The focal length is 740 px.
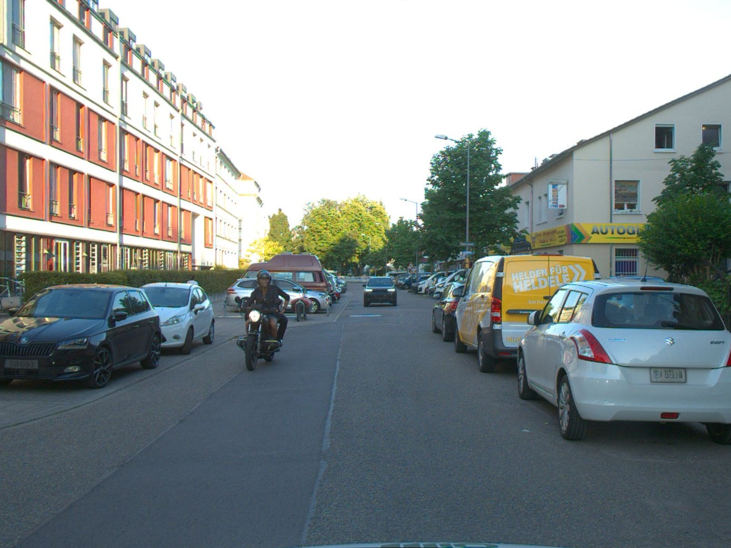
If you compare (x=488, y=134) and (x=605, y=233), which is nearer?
(x=605, y=233)

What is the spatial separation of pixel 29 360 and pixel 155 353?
10.9 feet

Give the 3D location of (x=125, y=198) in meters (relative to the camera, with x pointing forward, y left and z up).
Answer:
(47.68, 15.22, 4.56)

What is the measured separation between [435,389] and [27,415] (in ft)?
16.7

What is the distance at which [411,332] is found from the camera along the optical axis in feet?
66.9

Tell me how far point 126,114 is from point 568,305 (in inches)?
1780

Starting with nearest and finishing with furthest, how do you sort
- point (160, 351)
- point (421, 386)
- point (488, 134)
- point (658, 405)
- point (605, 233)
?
point (658, 405) < point (421, 386) < point (160, 351) < point (605, 233) < point (488, 134)

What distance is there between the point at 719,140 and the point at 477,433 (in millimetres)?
37769

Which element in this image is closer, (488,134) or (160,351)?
(160,351)

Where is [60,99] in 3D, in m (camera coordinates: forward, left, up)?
(37.78, 15.26, 8.35)

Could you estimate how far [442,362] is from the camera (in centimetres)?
1334

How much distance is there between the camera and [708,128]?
39367mm

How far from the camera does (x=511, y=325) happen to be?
11.3m

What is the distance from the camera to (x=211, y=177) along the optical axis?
73490mm

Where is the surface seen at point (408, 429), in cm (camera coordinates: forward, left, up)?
(733, -43, -147)

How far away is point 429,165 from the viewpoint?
4281 centimetres

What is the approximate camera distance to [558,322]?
7.85 meters

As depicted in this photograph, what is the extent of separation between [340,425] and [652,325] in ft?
10.4

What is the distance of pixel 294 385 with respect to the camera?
1063cm

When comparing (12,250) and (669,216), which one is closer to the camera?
(669,216)

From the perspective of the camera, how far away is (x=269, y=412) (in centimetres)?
854

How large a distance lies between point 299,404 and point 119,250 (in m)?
39.7

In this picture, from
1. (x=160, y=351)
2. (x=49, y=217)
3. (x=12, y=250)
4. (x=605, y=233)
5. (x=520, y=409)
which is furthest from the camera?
(x=605, y=233)
